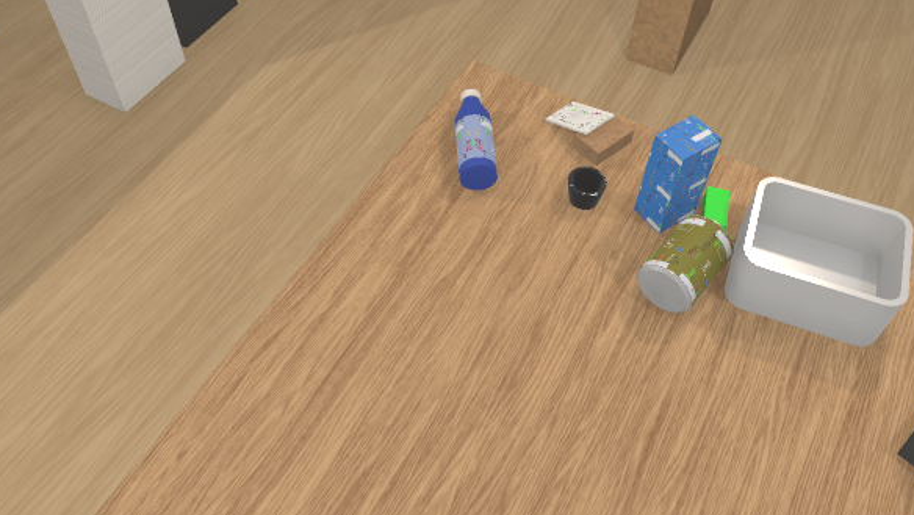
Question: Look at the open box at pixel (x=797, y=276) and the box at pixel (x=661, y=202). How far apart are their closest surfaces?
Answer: 6.0 cm

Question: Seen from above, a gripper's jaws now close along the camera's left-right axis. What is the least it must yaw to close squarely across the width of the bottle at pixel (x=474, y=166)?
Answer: 5°

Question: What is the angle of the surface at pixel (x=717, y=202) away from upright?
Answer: 90°

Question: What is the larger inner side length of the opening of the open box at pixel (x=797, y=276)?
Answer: 16.7 cm

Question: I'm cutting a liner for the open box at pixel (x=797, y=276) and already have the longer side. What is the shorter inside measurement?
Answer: 13.3 cm

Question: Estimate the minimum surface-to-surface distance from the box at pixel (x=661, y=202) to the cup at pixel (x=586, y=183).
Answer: 4.3 cm

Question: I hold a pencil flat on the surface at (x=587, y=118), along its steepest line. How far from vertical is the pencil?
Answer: 68°

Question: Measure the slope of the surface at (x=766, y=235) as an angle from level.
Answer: 0°

